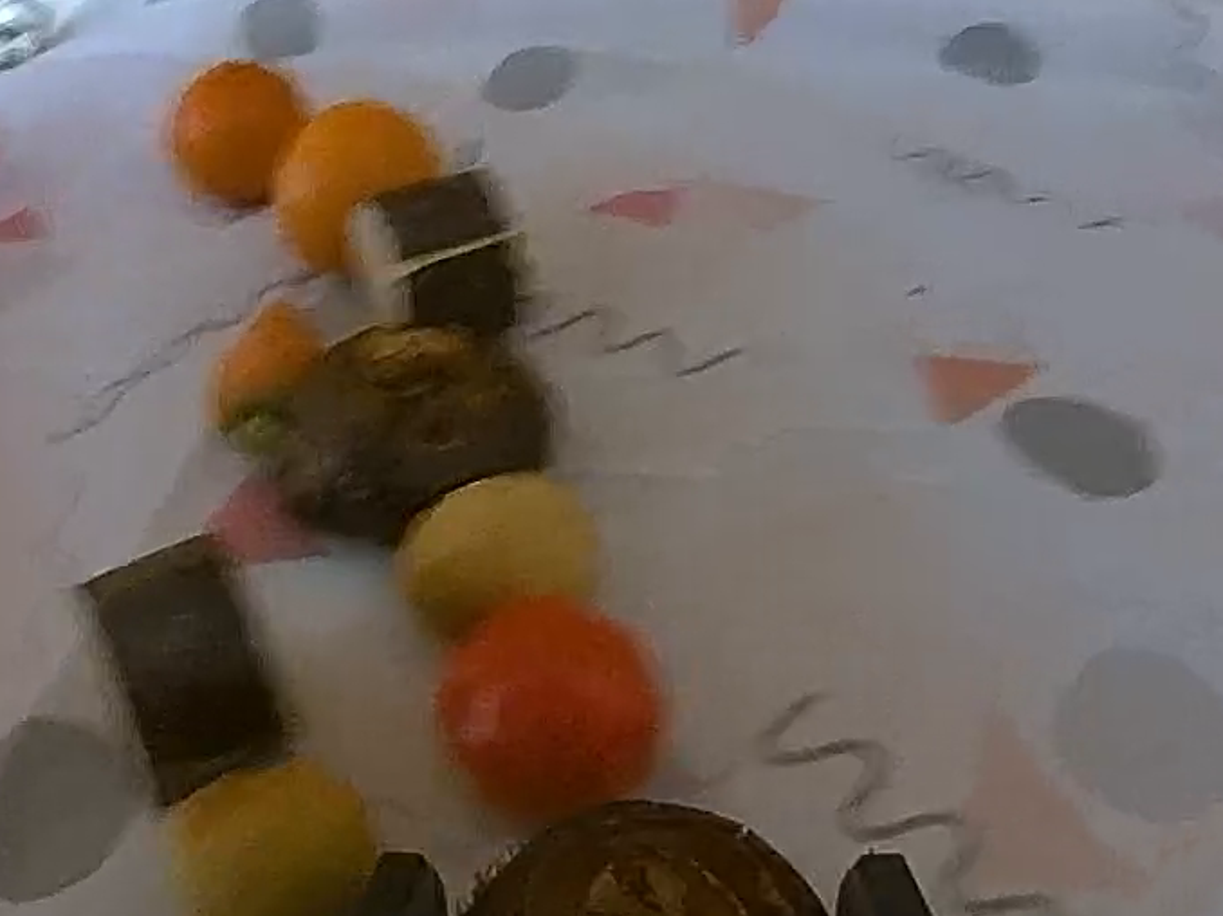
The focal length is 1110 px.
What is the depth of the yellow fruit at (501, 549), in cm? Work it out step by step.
Real size: about 3.0 cm
Edge pixels: (397, 578), (594, 524)
Size in the image = sqrt((594 - 397)^2 + (578 - 524)^2) = 204 px
Distance = focal length * real size / size in the image = 1110 * 3.0 / 204 = 16.3 cm
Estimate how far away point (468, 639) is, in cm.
15.9
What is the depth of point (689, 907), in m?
0.10
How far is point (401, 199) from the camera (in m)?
0.20
